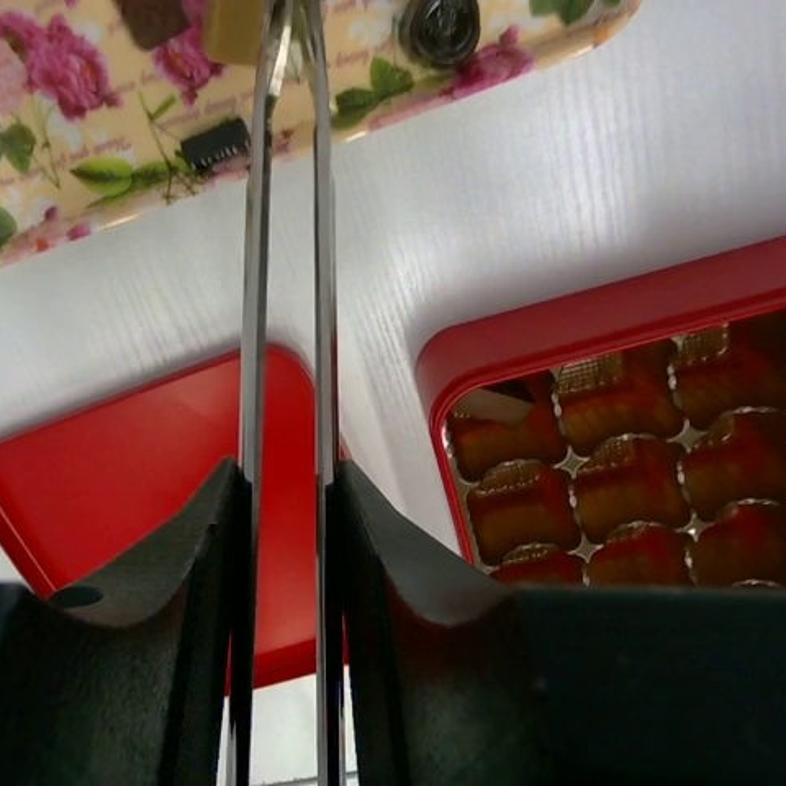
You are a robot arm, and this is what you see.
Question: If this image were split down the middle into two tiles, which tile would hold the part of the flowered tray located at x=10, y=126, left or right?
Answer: Left.

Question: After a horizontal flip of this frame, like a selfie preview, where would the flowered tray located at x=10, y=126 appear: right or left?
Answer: Right.

